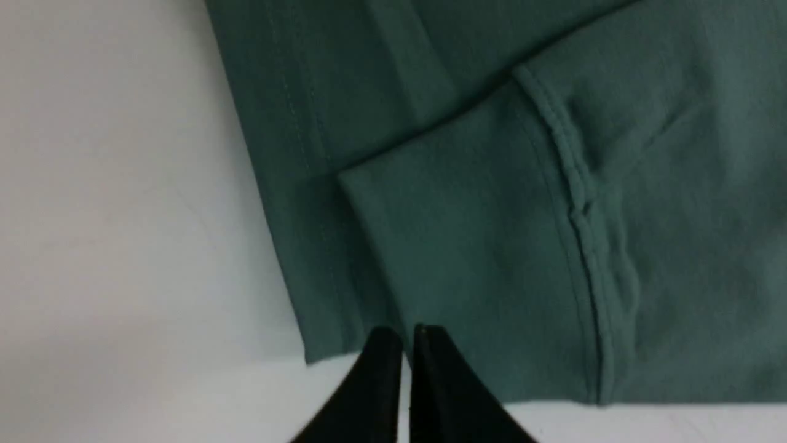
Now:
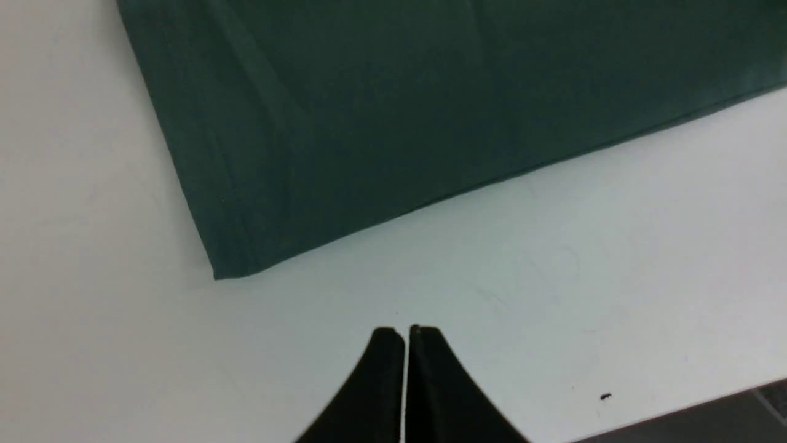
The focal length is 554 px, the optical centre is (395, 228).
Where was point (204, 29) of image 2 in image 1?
out of view
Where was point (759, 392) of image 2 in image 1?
out of view
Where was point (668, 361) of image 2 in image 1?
out of view
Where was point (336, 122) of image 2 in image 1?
[511, 128]
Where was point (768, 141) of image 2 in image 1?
out of view
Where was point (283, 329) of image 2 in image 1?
hidden
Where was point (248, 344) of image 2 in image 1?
hidden
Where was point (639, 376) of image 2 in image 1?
out of view
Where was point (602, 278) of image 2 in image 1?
out of view
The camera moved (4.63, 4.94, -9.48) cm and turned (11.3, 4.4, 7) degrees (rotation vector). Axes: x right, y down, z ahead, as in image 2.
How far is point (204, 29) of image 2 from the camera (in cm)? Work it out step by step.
Match in image 1: out of view, so can't triangulate
Depth by eye ≈ 24.8 cm
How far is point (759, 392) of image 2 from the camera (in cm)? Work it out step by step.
Match in image 1: out of view, so can't triangulate
Depth by eye ≈ 29.2 cm
